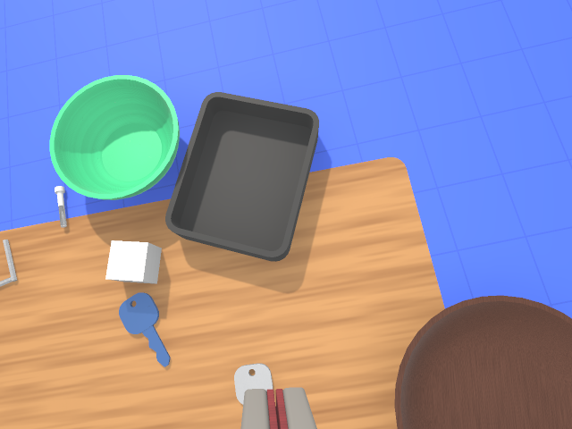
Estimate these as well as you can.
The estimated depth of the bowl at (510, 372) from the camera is 22 cm.
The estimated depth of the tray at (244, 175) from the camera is 26 cm.
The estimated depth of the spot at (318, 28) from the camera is 28 cm.
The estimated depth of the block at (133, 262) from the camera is 23 cm.
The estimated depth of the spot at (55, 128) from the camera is 24 cm.
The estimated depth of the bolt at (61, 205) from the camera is 26 cm.
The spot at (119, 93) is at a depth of 26 cm.
